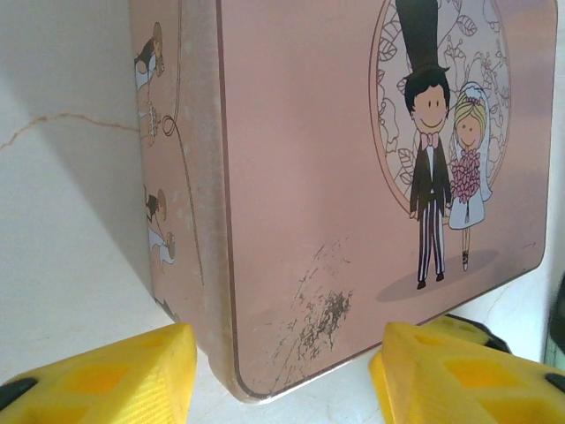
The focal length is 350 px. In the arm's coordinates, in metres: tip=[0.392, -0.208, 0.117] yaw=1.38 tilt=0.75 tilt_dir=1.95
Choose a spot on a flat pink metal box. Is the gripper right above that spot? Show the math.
Flat pink metal box: at (300, 177)
Where the gripper would land: (259, 324)
Offset right in the picture: about 0.015 m
Offset up in the picture: about 0.045 m
Picture right, in the arm's axes = (cos(yaw), sin(yaw)) = (cos(1.38), sin(1.38)) = (0.190, 0.982)
Picture up, in the arm's axes = (-sin(yaw), cos(yaw)) = (-0.982, 0.190)
Move = offset right * picture right + offset up * picture up = 0.015 * (0.190, 0.982) + 0.045 * (-0.982, 0.190) = (-0.041, 0.023) m
New position = tip + move = (0.392, -0.208) + (-0.041, 0.023) = (0.351, -0.185) m
Distance to move = sqrt((-0.041)^2 + 0.023^2) = 0.047 m
Lined up (within 0.02 m)? 0.047 >= 0.02, so no
